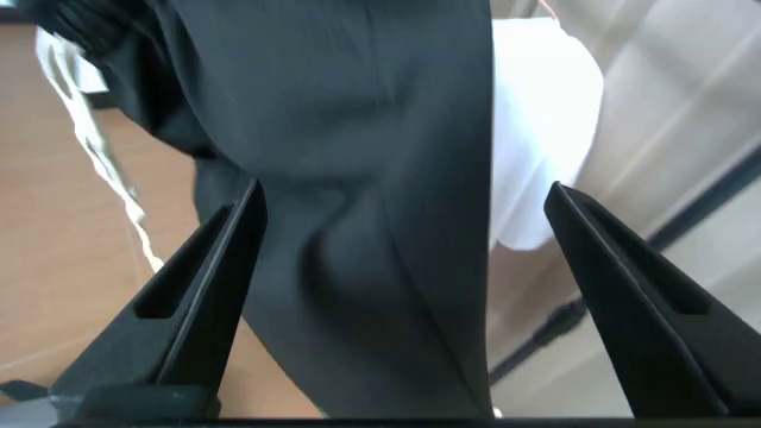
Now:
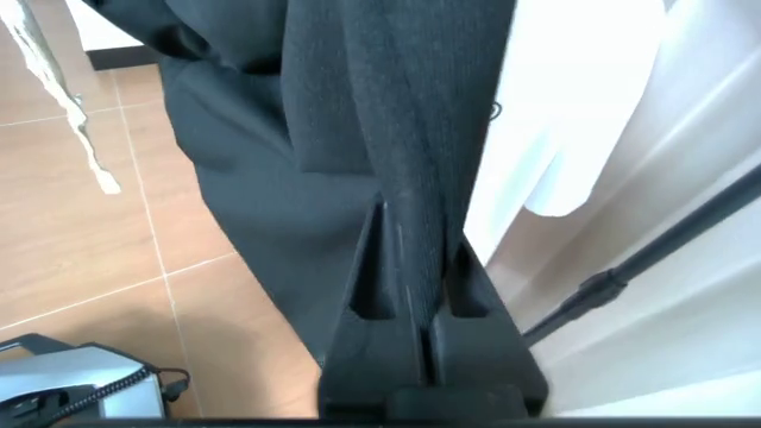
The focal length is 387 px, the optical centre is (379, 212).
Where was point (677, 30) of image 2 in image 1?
[617, 85]
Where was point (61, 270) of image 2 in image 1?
[39, 313]
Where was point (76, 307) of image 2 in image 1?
[55, 350]
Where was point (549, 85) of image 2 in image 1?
[511, 133]
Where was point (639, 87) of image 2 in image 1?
[588, 135]
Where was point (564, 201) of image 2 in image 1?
[531, 234]
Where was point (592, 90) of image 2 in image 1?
[548, 138]
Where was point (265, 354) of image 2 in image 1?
[250, 391]
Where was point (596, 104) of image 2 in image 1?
[552, 149]
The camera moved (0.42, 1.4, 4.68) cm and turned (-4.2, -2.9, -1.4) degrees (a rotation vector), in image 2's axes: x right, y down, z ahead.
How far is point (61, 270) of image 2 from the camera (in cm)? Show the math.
In image 1: (39, 313)
Lens distortion: too large to triangulate
Depth by eye ≈ 106.8 cm
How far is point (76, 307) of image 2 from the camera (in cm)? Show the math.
In image 1: (55, 350)
Lens distortion: too large to triangulate
Depth by eye ≈ 102.1 cm
